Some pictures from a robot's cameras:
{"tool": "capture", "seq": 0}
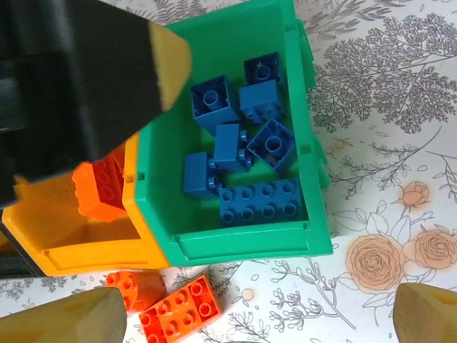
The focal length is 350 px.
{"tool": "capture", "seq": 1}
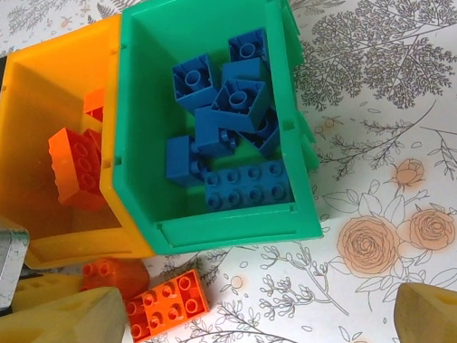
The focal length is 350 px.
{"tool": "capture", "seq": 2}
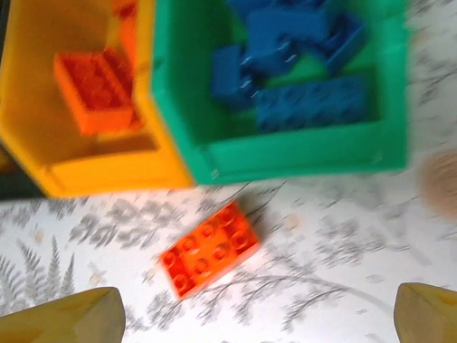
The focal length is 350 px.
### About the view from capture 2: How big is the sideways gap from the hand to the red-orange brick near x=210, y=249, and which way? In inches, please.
1.1 inches left.

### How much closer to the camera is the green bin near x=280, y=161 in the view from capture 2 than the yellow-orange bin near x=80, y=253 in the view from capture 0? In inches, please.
3.6 inches.

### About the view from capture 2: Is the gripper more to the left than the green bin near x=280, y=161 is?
Yes.

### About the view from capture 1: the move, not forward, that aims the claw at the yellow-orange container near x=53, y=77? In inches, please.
7.2 inches left; 0.4 inches up.

